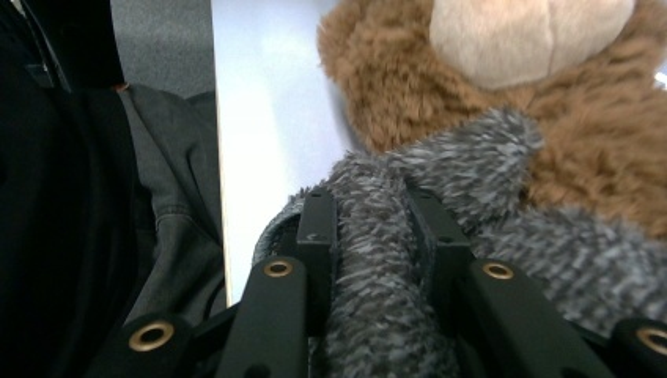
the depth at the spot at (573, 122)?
That's 4 in.
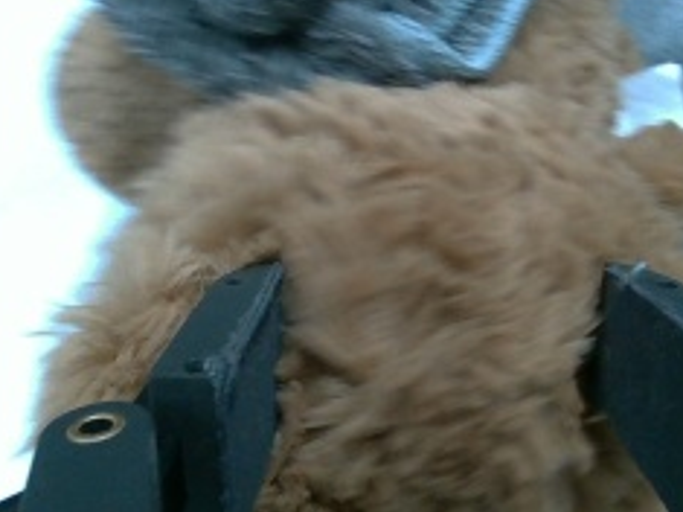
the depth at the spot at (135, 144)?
That's 6 in.
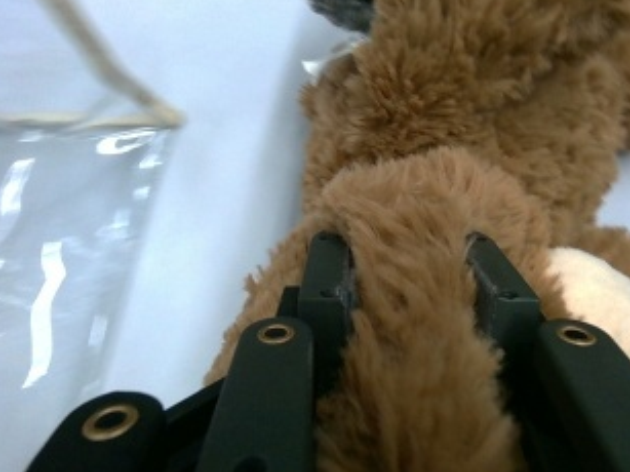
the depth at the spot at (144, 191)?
That's 11 in.
